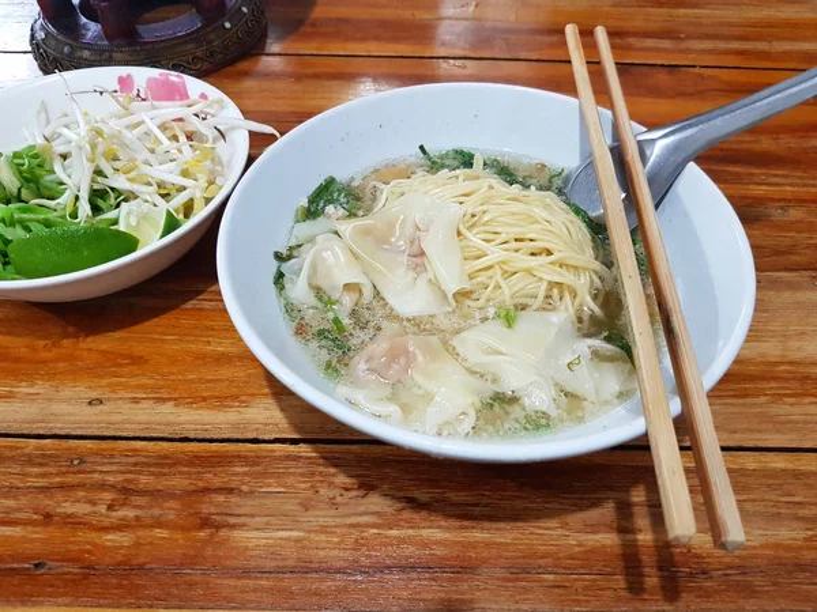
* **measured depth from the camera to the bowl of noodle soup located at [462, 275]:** 36.9 cm
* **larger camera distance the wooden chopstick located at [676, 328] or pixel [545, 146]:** Pixel [545, 146]
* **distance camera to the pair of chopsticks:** 28.2 cm
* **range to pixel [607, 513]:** 31.4 cm
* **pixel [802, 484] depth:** 32.2 cm
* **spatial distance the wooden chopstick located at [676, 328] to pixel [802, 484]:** 9.1 cm
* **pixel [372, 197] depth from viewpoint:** 41.6 cm
